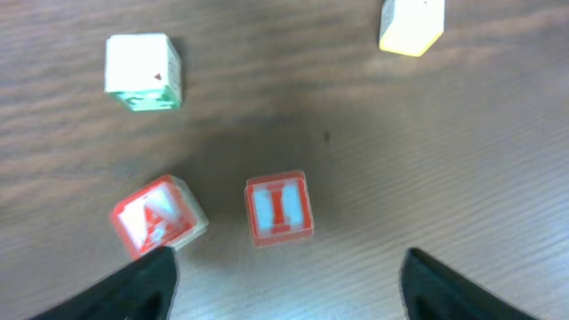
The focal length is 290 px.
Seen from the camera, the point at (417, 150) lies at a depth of 19 centimetres.
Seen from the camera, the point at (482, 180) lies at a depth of 19 centimetres.
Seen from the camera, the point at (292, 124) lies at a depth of 18 centimetres.
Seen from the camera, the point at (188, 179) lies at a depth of 17 centimetres.
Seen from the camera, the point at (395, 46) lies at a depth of 20 centimetres.
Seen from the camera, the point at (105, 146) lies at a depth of 17 centimetres.
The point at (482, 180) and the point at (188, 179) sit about 19 centimetres from each other.
